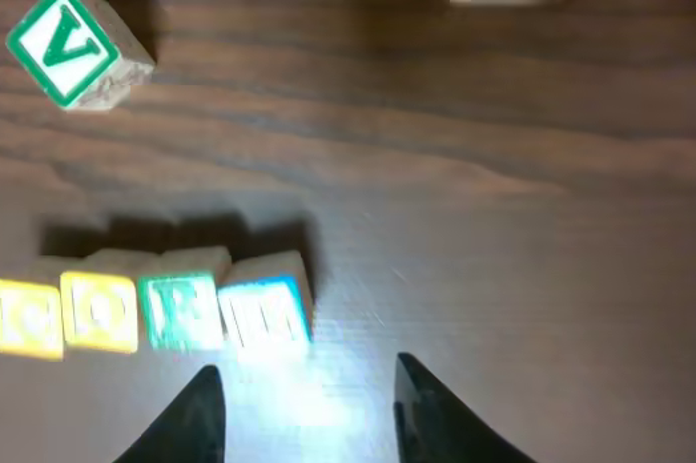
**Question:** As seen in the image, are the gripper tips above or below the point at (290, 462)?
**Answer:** above

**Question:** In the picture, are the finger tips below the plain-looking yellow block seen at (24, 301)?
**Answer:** yes

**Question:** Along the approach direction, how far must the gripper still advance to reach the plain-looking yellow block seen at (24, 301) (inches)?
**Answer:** 2.7

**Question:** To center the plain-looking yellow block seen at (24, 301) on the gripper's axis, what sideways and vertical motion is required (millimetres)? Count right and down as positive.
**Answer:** -106, 21

